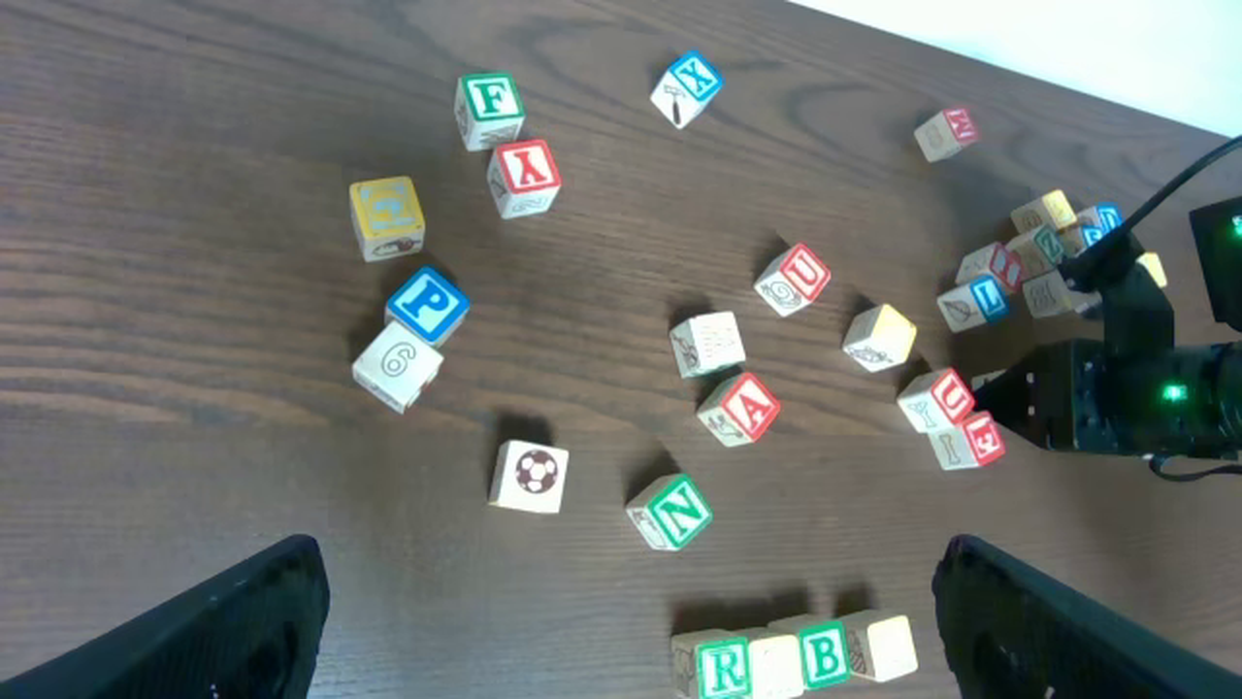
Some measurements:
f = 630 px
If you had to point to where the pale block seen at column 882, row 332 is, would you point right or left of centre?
Right
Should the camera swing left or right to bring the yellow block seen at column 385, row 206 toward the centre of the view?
Left
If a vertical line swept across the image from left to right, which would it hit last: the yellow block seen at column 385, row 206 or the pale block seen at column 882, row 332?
The pale block
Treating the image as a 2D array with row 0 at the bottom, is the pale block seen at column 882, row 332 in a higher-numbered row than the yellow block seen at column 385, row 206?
No
